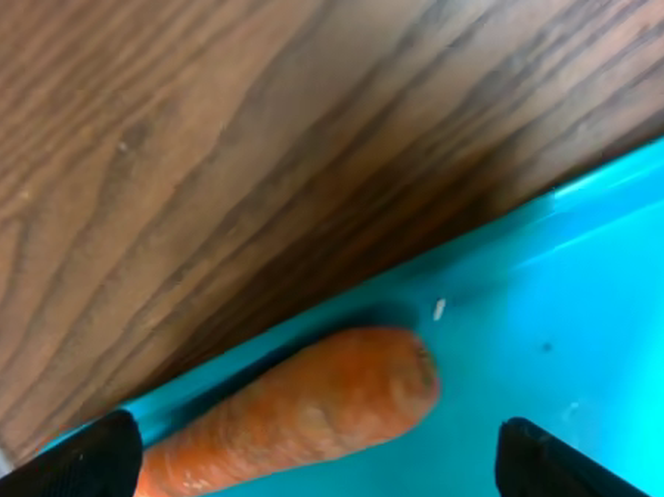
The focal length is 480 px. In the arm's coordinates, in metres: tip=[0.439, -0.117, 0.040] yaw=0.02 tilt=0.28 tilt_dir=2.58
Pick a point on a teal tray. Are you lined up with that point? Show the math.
Teal tray: at (645, 323)
Spot straight below the gripper: (332, 392)
Gap right in the image ≈ 0.072 m
Gap up in the image ≈ 0.013 m
Image right, in the arm's axes = (cos(yaw), sin(yaw)) = (cos(0.02), sin(0.02)) = (1.000, 0.020)
Image up, in the arm's axes = (-sin(yaw), cos(yaw)) = (-0.020, 1.000)
Move = gap right × image right + gap up × image up = 0.072 × (1.000, 0.020) + 0.013 × (-0.020, 1.000) = (0.072, 0.014) m
Target = tip + move = (0.439, -0.117) + (0.072, 0.014) = (0.511, -0.103) m
Length of the move = √(0.072² + 0.014²) = 0.073 m
Lined up (within 0.02 m)? 0.073 ≥ 0.02, so no
